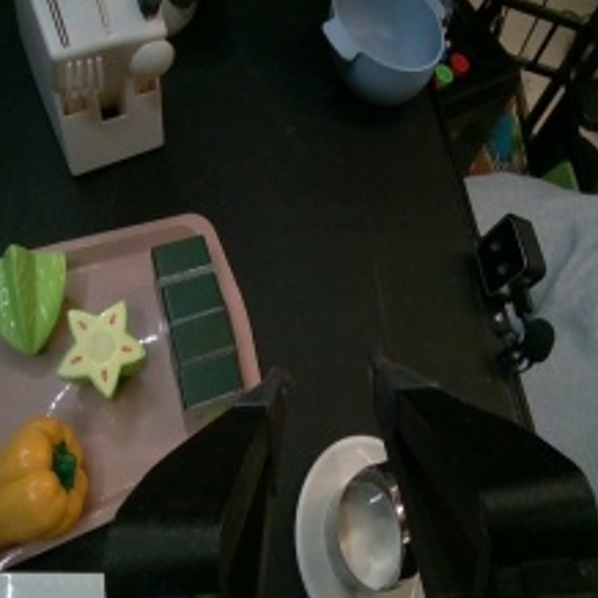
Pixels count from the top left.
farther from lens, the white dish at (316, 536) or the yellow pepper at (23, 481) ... white dish
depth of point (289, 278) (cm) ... 41.9
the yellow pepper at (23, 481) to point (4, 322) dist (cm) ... 10.4
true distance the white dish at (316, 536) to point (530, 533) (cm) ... 27.5
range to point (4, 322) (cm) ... 31.4
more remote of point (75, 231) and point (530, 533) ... point (75, 231)
